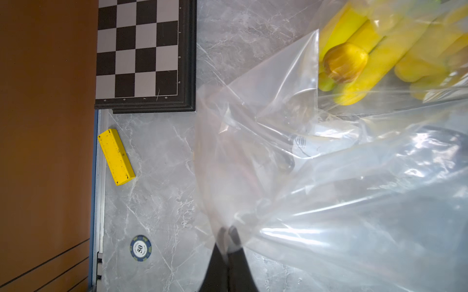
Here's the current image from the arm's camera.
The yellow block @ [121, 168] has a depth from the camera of 282 millimeters.
